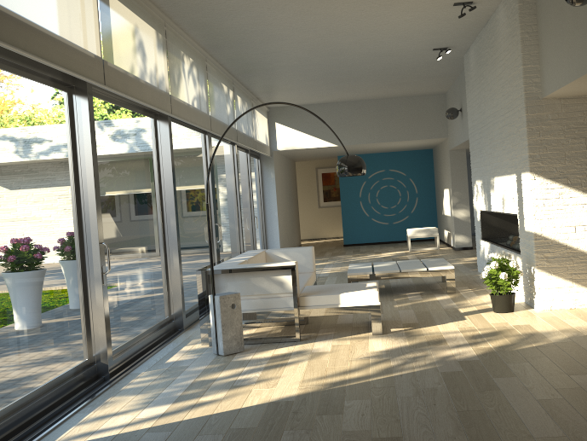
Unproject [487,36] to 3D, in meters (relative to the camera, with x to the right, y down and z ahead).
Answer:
(2.23, -2.11, 8.60)

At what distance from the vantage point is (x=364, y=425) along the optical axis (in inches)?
153

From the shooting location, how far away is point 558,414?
3.79 m

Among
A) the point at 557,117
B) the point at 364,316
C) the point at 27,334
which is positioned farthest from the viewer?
the point at 364,316

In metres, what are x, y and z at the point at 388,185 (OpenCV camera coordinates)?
(2.30, -0.84, 18.12)

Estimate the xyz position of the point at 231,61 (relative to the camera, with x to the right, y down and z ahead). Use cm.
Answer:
(-81, -207, 989)

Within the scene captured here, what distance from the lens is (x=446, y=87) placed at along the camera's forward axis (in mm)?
13697

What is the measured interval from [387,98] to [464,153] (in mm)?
1848

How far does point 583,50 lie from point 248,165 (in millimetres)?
7923

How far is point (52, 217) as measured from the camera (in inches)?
197

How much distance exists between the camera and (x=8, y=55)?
175 inches

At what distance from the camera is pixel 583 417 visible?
3.73 m

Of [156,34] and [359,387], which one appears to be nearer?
[359,387]

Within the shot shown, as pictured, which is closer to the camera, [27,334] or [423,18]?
[27,334]

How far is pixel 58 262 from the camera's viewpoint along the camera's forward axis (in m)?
5.05

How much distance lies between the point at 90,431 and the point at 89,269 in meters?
1.57

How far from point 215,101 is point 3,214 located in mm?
5462

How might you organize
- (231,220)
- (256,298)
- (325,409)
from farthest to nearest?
(231,220), (256,298), (325,409)

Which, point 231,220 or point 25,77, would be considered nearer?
point 25,77

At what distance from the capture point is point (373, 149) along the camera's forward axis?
16.7m

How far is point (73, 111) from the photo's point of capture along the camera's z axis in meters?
5.44

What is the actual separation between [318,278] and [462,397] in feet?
23.3

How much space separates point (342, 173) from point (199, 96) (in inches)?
100.0
